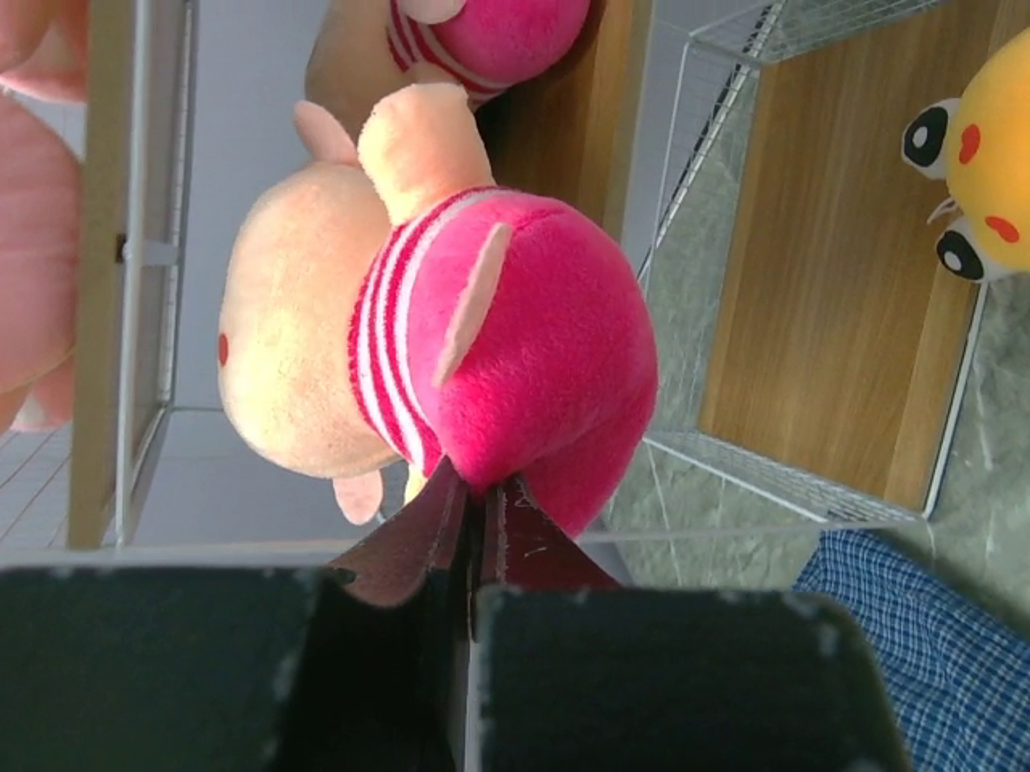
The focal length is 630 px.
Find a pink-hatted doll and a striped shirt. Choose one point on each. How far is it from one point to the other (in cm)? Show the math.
Pink-hatted doll: at (374, 49), depth ≈ 26.7 cm
Striped shirt: at (412, 41), depth ≈ 25.3 cm
Gap in the image plane ≈ 1.9 cm
Depth gap = 26.7 − 25.3 = 1.4 cm
Straight-line distance = √(gap in the image plane² + depth gap²) = √(1.9² + 1.4²) = 2.4 cm
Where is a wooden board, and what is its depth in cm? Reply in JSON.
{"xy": [842, 328], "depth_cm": 40.9}
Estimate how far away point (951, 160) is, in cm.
29.4
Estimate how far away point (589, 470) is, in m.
0.140
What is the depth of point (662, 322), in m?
0.595
